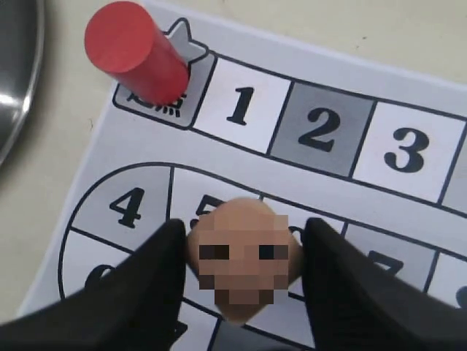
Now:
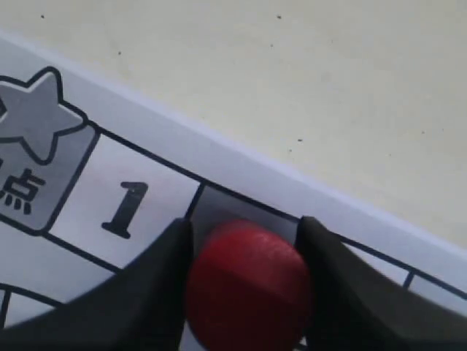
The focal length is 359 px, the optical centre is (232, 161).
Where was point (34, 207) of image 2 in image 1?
[182, 112]
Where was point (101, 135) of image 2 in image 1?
[219, 59]
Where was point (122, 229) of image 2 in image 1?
[241, 120]
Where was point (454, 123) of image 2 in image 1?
out of view
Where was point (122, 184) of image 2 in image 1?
[236, 90]
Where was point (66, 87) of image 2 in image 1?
[193, 29]
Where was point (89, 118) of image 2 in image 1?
[209, 48]
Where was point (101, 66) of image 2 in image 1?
[213, 12]
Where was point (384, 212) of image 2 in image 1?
[442, 82]
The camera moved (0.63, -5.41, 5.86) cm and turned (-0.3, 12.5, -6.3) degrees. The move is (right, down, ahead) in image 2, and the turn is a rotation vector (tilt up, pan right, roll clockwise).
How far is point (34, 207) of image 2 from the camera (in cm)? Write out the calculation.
In image 1: (182, 112)
Lens distortion: small
Corrected for the turn = (182, 112) rotated by (0.3, -12.5, 6.3) degrees = (105, 97)
Parallax in y = 97 − 207 = -110 px
Pixels from centre = 97 − 161 = -64 px
Depth = (focal length × move down − pixels from centre × move ahead) ÷ parallax = (359 × (-5.41) − (-64) × 5.86) ÷ (-110) = (-1942.19 − (-375.04)) ÷ (-110) = -1567.15 ÷ (-110) = 14.2 cm
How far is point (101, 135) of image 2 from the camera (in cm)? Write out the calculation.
In image 1: (219, 59)
Lens distortion: small
Corrected for the turn = (219, 59) rotated by (0.3, -12.5, 6.3) degrees = (151, 49)
Parallax in y = 49 − 135 = -86 px
Pixels from centre = 49 − 161 = -112 px
Depth = (focal length × move down − pixels from centre × move ahead) ÷ parallax = (359 × (-5.41) − (-112) × 5.86) ÷ (-86) = (-1942.19 − (-656.32)) ÷ (-86) = -1285.87 ÷ (-86) = 15.0 cm
